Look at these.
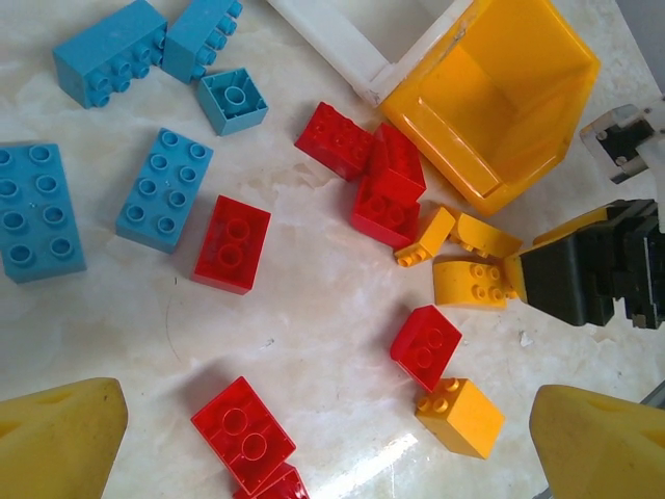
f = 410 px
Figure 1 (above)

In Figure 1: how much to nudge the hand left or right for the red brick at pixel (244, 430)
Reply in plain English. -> The left/right displacement of the red brick at pixel (244, 430) relative to the tool tip is 4.2 cm to the left.
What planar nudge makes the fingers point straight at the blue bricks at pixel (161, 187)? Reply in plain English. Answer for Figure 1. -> The lateral and vertical move bringing the gripper in line with the blue bricks at pixel (161, 187) is 9.2 cm to the left and 0.6 cm up.
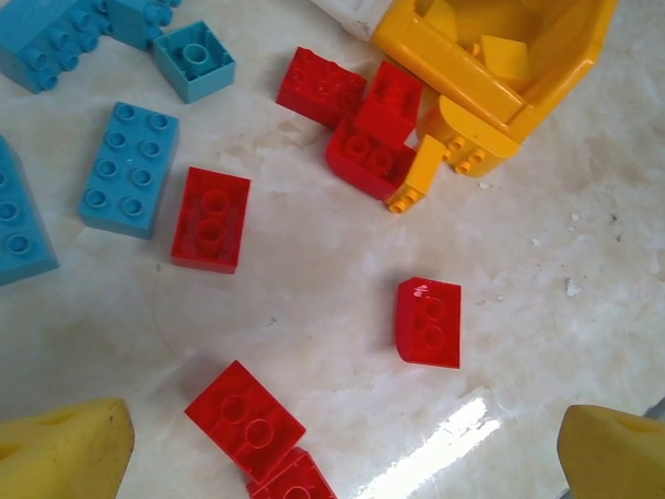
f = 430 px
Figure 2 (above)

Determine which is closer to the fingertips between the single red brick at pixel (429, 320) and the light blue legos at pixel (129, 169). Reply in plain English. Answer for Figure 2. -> Between the light blue legos at pixel (129, 169) and the single red brick at pixel (429, 320), the end-of-arm tool is nearest to the single red brick.
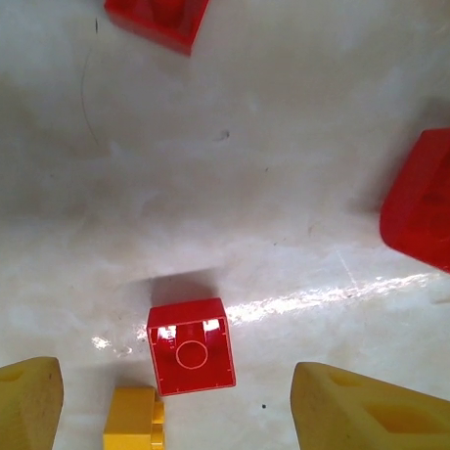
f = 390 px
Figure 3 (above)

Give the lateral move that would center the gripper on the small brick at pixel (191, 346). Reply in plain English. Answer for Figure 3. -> The lateral shift required before the jaws line up with the small brick at pixel (191, 346) is 0.6 cm to the right.
